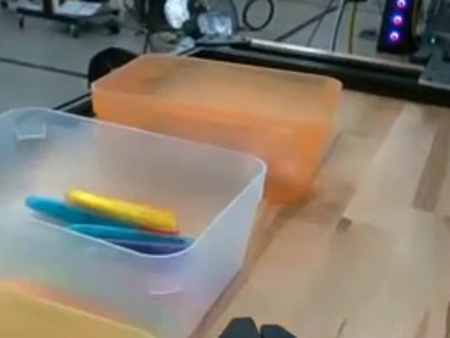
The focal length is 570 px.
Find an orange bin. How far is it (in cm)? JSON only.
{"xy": [182, 86], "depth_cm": 53.9}
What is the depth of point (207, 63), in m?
0.524
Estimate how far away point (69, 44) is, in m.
4.201
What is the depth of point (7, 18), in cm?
475.5
